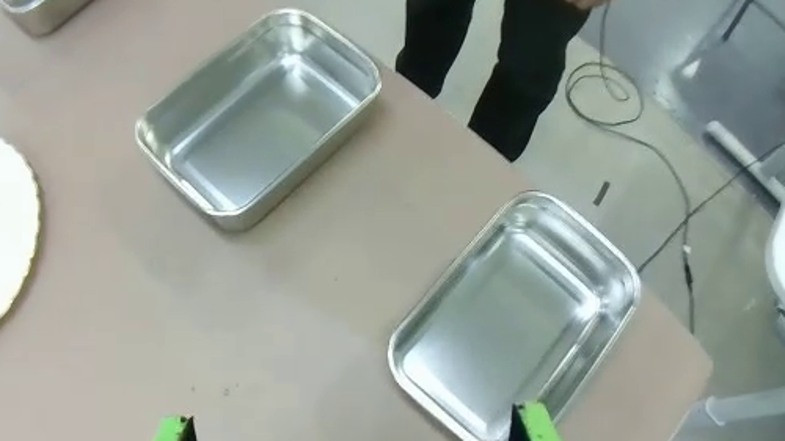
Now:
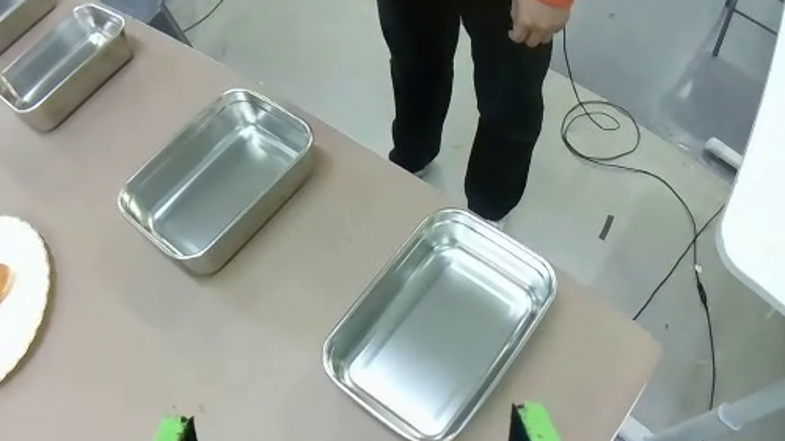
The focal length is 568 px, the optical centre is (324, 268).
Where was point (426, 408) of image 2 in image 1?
[483, 411]
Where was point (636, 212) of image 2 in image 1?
[632, 183]
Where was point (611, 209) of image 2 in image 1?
[608, 175]
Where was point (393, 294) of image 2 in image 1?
[459, 279]
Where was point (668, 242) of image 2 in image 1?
[660, 218]
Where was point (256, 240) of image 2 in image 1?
[298, 195]
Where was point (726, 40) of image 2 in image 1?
[739, 27]
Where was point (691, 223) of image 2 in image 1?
[685, 203]
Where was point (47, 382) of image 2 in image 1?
[34, 346]
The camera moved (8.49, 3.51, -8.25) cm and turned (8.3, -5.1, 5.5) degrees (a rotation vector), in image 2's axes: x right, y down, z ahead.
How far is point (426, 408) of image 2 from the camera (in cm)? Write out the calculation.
In image 1: (483, 411)
Lens distortion: too large to triangulate
Depth ≈ 46.6 cm
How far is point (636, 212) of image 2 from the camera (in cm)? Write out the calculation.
In image 1: (632, 183)
Lens distortion: too large to triangulate
Depth ≈ 147.1 cm
